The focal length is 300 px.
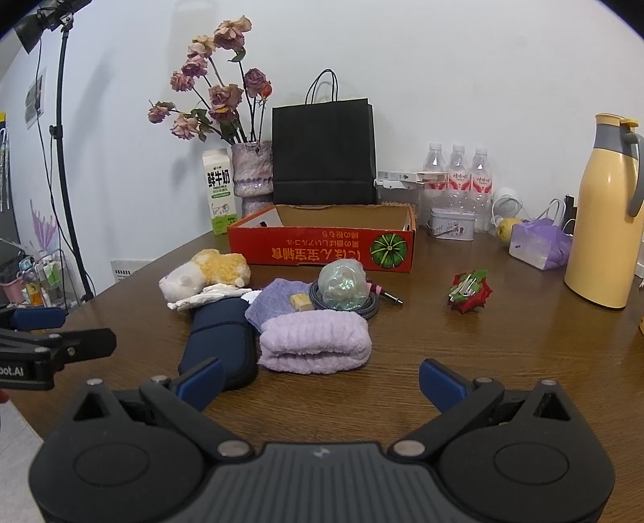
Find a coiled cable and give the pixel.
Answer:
(368,309)

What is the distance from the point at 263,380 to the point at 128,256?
1.220 m

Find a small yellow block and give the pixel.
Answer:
[302, 301]

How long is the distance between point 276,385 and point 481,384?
0.204 meters

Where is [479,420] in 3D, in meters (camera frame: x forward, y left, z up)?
(0.067, -0.042, -0.036)

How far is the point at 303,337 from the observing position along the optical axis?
252mm

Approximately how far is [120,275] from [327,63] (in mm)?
1245

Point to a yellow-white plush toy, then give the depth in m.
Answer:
(205, 271), 0.412 m

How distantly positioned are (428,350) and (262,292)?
213mm

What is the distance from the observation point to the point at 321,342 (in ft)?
0.812

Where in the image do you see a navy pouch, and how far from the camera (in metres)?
(221, 342), 0.270 metres

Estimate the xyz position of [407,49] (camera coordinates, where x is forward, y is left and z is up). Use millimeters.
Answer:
(573, -222, 633)

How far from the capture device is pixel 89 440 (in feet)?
0.148

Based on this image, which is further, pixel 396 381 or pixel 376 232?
pixel 376 232

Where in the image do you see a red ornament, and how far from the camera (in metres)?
[469, 291], 0.338 metres

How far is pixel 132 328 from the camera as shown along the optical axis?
347 mm

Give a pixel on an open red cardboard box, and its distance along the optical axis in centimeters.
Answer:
[322, 247], 48.3 centimeters

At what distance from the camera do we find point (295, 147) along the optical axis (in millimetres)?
675

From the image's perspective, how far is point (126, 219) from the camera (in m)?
1.047

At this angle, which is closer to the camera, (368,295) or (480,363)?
(480,363)

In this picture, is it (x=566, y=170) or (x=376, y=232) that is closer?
(x=376, y=232)

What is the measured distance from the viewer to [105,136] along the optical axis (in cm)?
90.1

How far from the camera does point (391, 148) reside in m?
0.712
